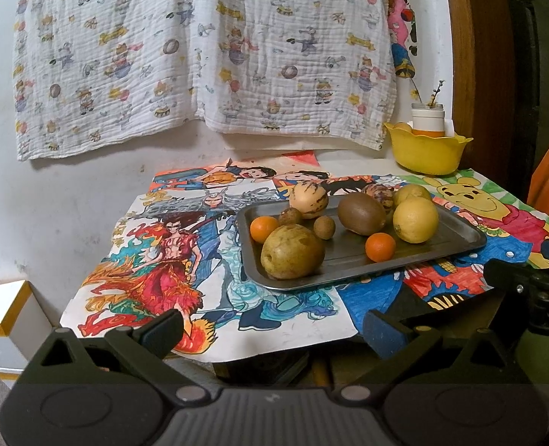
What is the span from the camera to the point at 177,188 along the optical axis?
521 mm

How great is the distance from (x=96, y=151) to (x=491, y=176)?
3.465 ft

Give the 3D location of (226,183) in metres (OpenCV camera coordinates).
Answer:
(-0.094, -0.077, 0.545)

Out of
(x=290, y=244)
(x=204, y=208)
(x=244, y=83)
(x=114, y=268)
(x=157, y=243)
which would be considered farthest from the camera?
(x=244, y=83)

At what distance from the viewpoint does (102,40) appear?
1.463 ft

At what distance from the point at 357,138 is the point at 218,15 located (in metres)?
0.427

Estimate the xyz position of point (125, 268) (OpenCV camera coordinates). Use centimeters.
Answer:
(-17.7, 5.1, 29.6)

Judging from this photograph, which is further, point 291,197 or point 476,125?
point 476,125

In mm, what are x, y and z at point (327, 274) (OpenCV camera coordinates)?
(48, 46, 247)

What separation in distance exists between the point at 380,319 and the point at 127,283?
0.837 feet

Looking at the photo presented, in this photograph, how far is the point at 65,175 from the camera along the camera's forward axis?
0.568m

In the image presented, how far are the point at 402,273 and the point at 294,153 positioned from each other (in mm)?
465

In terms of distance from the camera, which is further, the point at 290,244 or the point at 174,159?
the point at 174,159

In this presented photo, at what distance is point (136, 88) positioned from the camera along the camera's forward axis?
517 millimetres

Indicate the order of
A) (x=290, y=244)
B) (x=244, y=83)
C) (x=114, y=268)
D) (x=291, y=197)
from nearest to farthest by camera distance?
(x=290, y=244) < (x=114, y=268) < (x=291, y=197) < (x=244, y=83)

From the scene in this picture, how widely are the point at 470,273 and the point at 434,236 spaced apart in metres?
0.084

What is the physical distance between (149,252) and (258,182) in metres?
0.263

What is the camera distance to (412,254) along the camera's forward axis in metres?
0.293

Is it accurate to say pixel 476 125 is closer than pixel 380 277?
No

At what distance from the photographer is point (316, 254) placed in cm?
24.5

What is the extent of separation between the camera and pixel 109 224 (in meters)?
0.651

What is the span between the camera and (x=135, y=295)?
246 mm

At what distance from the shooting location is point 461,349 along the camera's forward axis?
0.240 feet
